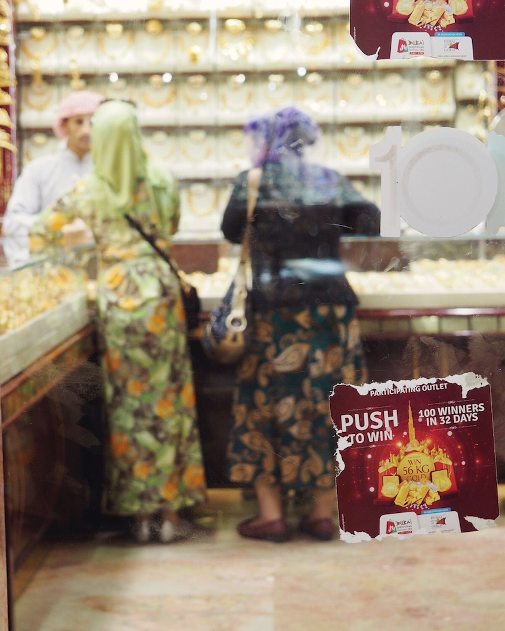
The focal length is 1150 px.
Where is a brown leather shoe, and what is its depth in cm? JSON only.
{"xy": [264, 530], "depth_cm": 463.9}
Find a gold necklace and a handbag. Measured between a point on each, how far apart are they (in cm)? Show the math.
Gold necklace: pixel (155, 42), depth ≈ 444.7 cm
Handbag: pixel (235, 300), depth ≈ 452.3 cm
Difference in the image plane ≈ 104.5 cm
Depth difference = 452.3 − 444.7 = 7.6 cm
Total distance = √(difference in the image plane² + depth difference²) = √(104.5² + 7.6²) = 104.8 cm
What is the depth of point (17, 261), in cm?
461.5
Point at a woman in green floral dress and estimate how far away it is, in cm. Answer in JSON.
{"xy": [139, 329], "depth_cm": 463.7}
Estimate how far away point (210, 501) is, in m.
4.658
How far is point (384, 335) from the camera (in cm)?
454.0
